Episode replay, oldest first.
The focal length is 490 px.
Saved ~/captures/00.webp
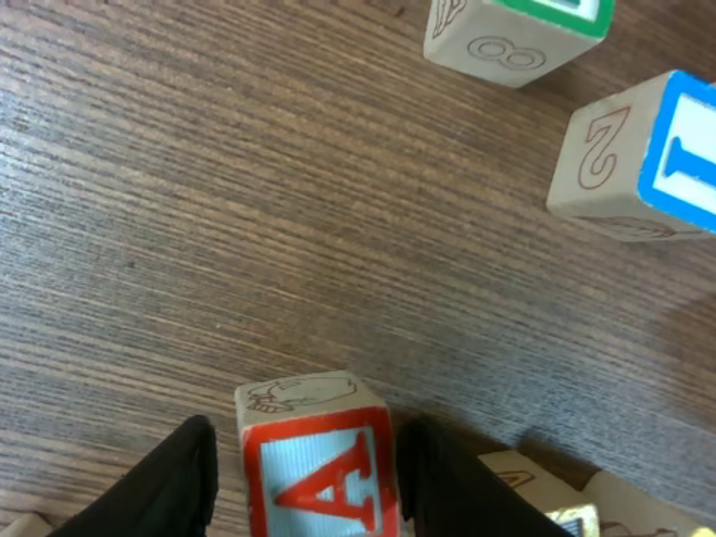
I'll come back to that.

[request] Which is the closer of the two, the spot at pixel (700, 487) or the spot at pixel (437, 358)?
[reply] the spot at pixel (437, 358)
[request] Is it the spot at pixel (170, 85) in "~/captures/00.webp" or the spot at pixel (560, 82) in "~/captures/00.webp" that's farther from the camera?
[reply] the spot at pixel (560, 82) in "~/captures/00.webp"
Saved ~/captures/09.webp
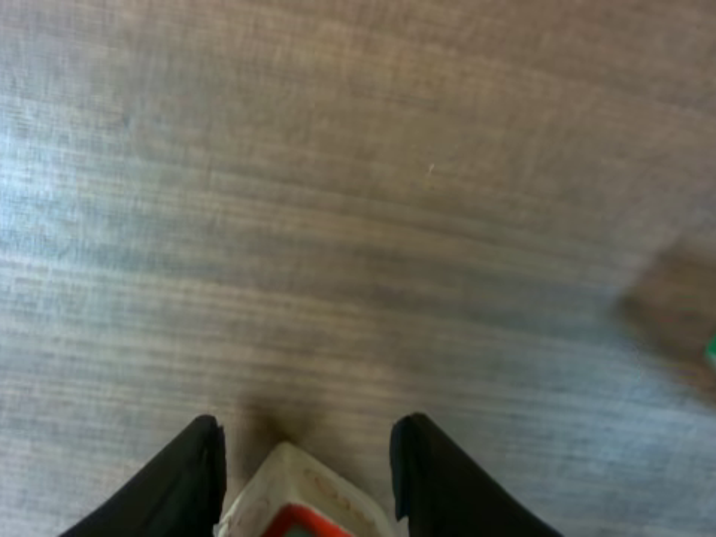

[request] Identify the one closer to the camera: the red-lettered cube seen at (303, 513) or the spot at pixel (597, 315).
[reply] the red-lettered cube seen at (303, 513)
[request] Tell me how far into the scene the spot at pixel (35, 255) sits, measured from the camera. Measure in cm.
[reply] 10.6 cm
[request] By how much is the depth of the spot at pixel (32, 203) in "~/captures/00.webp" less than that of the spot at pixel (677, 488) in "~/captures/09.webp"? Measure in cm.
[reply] 2.6 cm
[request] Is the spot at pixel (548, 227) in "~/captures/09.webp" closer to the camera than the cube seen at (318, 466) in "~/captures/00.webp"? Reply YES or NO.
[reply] NO
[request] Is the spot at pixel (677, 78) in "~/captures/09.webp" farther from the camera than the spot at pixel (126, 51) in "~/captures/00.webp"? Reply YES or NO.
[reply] YES
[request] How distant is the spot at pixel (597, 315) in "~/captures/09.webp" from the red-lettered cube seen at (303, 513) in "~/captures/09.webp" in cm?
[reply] 9.1 cm
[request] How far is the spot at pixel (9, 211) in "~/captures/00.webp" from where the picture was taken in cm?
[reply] 10.8 cm
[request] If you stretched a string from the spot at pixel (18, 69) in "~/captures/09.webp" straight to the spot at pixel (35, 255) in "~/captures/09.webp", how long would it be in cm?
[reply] 4.4 cm
